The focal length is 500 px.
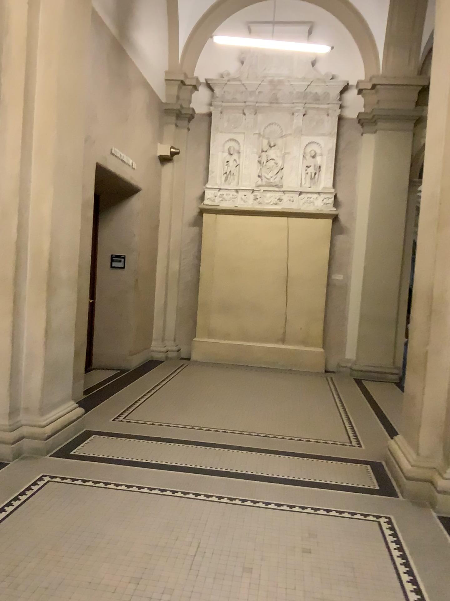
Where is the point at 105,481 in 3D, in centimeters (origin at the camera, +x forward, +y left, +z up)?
(349, 84, -127)

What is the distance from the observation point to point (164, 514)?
3.07 meters

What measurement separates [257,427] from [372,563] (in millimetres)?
2169

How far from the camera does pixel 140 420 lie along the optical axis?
15.8ft

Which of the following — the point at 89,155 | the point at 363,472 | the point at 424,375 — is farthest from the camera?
the point at 89,155

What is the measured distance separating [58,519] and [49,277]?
1.88m

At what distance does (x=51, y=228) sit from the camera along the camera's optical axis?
3967mm

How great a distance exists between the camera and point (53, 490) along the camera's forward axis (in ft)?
10.8

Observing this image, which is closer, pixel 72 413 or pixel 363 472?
pixel 363 472

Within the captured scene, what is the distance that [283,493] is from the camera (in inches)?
137

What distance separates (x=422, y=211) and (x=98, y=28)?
11.0 ft

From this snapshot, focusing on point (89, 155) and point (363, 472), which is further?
point (89, 155)

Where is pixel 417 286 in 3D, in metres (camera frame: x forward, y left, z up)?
(3.93, -1.50, 0.10)

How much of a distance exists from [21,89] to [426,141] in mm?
3141

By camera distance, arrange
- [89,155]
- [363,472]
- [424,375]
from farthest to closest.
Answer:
1. [89,155]
2. [363,472]
3. [424,375]

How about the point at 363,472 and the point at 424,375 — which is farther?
the point at 363,472

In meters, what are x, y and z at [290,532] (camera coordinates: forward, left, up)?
(2.94, -0.38, -1.37)

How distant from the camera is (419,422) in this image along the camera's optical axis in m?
3.64

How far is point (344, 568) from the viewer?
2.63 metres

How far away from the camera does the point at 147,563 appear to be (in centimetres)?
256

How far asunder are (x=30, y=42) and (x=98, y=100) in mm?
916

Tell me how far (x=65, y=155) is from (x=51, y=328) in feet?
4.67

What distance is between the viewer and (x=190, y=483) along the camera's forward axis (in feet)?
11.6
